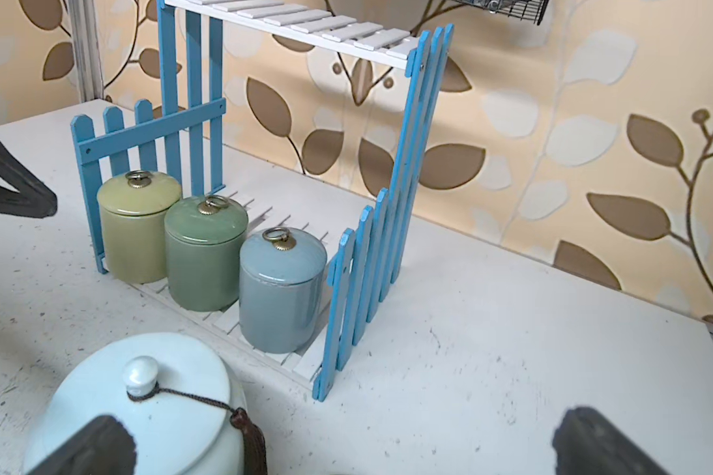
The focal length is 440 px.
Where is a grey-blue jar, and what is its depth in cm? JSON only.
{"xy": [281, 255], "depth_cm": 39.1}
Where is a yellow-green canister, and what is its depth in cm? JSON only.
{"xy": [137, 195], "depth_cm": 44.1}
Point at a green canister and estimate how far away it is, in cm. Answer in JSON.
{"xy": [206, 223], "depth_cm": 42.1}
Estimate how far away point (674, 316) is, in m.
0.58
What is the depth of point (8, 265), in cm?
49.7
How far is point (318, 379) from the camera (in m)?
0.40
